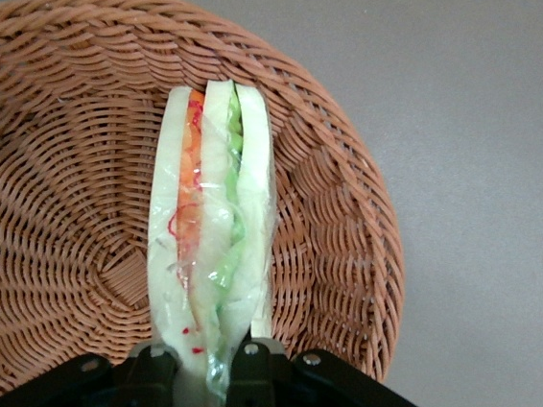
Q: Is it the case that the round orange-brown basket at (x=50, y=208) is closer to the camera than the sandwich at (x=210, y=247)? Yes or no?
A: no
Q: Give me the range from the camera to point (x=81, y=308).
A: 8.6 in
Q: What's the camera depth reading for point (x=443, y=163)?
A: 9.5 in
Q: Camera distance of point (x=91, y=268)?
A: 8.5 in
Q: Could you figure out which of point (x=361, y=218) and point (x=526, y=351) is farther away?
A: point (x=526, y=351)
Q: What's the range from the camera to point (x=537, y=6)?
A: 9.1 in
Q: Camera distance of point (x=212, y=193)?
A: 5.3 in
